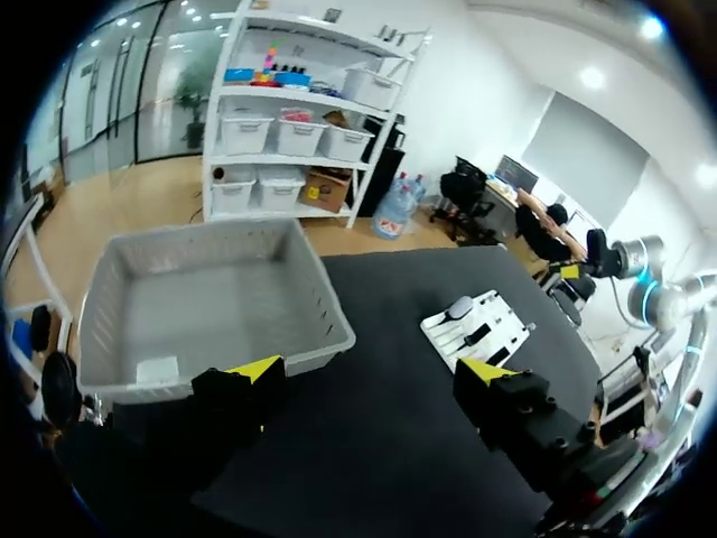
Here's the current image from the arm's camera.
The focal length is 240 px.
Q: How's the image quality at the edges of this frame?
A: The fisheye lens bends the view and the corners fade to black.
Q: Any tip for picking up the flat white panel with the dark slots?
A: Grip it by an edge and keep it level.
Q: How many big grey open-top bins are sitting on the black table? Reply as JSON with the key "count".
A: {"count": 1}
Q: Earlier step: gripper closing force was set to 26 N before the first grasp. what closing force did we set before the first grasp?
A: 26 N
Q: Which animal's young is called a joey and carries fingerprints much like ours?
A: That's the koala.
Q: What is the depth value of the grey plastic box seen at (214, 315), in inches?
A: 11.1
